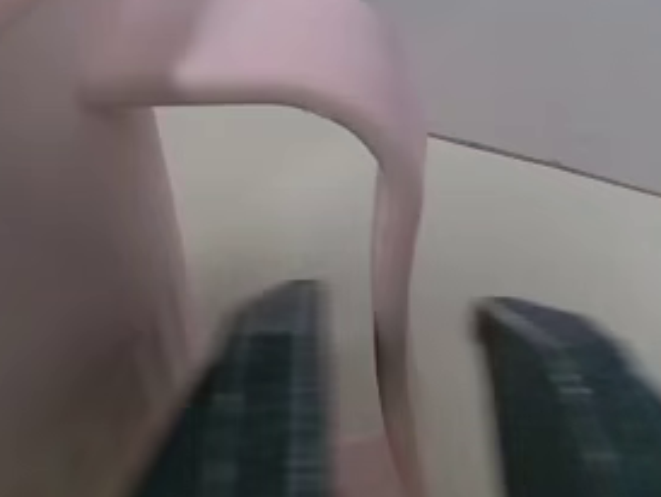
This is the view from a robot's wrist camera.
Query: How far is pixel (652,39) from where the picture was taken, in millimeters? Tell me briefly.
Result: Pixel (652,39) appears at a camera distance of 228 mm.
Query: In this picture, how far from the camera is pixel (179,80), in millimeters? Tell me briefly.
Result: The camera is separated from pixel (179,80) by 79 mm.
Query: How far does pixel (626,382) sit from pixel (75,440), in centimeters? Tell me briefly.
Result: As the crow flies, pixel (75,440) to pixel (626,382) is 4.8 cm.
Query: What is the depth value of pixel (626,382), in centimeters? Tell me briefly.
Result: Pixel (626,382) has a depth from the camera of 7.6 cm.
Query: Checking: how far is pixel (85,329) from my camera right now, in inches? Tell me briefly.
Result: In camera coordinates, pixel (85,329) has a depth of 3.5 in.
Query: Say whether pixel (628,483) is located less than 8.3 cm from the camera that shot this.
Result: Yep
